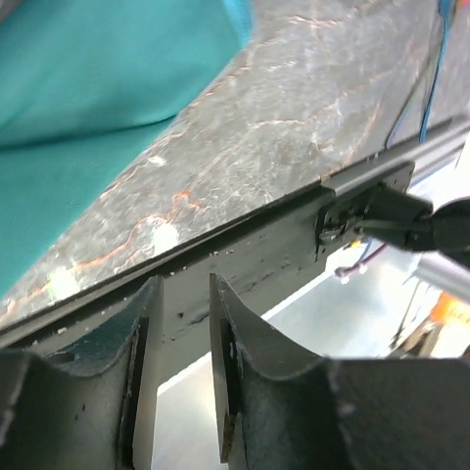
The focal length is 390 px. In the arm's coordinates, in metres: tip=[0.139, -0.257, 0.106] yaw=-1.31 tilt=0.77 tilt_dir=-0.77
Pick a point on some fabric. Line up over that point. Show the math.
Fabric: pixel (22, 137)
Where the gripper would land: (87, 212)
Error right in the image ≈ -0.024 m
Error up in the image ≈ 0.045 m
Image right, in the arm's axes = (cos(yaw), sin(yaw)) = (cos(-1.31), sin(-1.31)) = (0.258, -0.966)
Image up, in the arm's axes = (-sin(yaw), cos(yaw)) = (0.966, 0.258)
Move = error right × image right + error up × image up = -0.024 × (0.258, -0.966) + 0.045 × (0.966, 0.258) = (0.037, 0.035) m
New position = tip + move = (0.139, -0.257) + (0.037, 0.035) = (0.176, -0.222) m
Distance to move = √(0.037² + 0.035²) = 0.051 m
Lined up before moving (within 0.02 m)? 0.051 ≥ 0.02, so no
